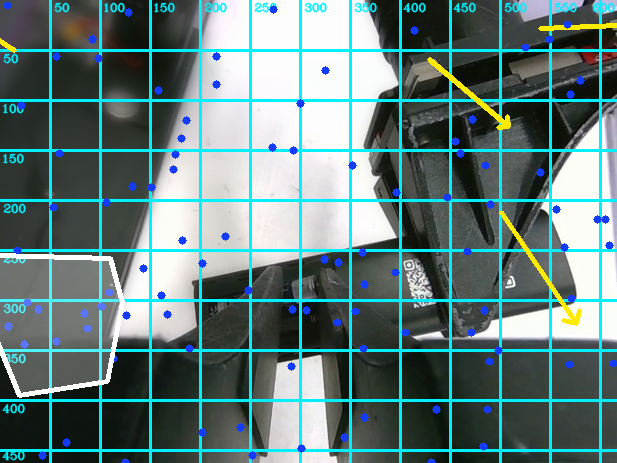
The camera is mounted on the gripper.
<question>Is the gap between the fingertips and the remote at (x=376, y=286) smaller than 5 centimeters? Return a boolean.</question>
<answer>True</answer>
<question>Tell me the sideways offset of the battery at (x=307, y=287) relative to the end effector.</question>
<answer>The side offset from the fingertips to the battery at (x=307, y=287) works out to 0.3 centimeters to the right.</answer>
